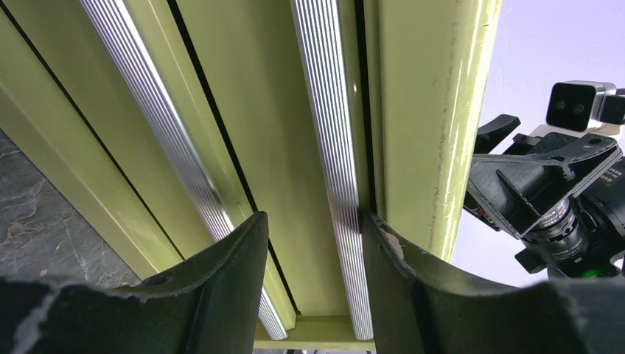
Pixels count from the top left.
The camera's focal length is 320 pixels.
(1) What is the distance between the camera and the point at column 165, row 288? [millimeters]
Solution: approx. 65 mm
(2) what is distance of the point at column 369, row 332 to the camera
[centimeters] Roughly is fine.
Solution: approx. 21 cm
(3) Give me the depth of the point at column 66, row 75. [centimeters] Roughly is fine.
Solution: approx. 13 cm
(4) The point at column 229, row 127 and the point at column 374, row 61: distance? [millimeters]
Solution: approx. 68 mm
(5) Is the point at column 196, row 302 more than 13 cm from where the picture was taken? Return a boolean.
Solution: false
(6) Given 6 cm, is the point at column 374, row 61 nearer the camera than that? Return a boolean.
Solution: false
